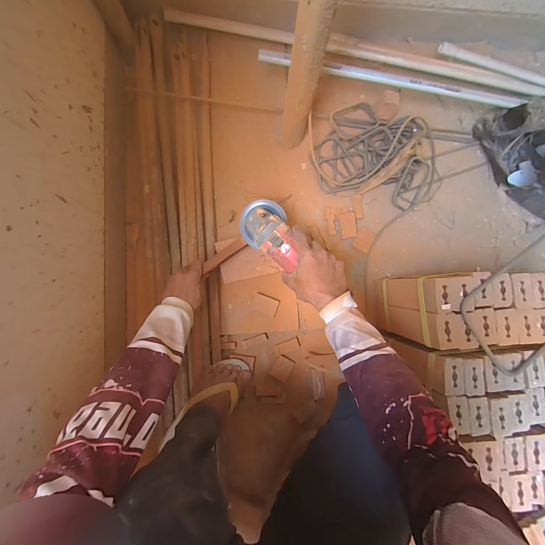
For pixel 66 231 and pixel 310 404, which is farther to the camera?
pixel 310 404

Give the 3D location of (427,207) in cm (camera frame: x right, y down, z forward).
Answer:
(42.5, -17.9, 69.4)

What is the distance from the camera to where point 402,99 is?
747 mm

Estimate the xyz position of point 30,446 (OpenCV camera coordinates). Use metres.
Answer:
(-0.323, 0.231, 0.337)

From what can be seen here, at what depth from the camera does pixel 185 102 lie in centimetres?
61.1

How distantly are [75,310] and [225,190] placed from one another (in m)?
0.41

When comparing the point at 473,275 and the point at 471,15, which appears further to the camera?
the point at 471,15

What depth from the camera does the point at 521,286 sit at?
0.46 meters

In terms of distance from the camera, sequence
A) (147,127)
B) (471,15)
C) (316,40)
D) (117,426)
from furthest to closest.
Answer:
(471,15)
(147,127)
(316,40)
(117,426)

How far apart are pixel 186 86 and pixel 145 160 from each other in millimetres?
212

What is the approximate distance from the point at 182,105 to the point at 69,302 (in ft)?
1.66

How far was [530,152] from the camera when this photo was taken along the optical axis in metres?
0.72

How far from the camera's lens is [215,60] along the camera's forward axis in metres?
0.66

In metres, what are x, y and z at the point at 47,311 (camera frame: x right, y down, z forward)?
(-0.336, 0.058, 0.378)

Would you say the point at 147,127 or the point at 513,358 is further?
the point at 147,127

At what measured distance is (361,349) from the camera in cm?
36.6

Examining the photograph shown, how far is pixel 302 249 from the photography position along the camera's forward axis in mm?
424

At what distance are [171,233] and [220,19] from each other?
55.5cm

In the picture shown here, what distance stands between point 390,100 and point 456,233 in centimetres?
40.2

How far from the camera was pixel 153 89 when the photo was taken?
0.60 m

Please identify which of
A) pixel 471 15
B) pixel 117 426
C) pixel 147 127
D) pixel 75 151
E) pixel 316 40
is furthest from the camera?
pixel 471 15

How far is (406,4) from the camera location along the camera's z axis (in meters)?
0.63

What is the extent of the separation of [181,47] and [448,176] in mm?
775
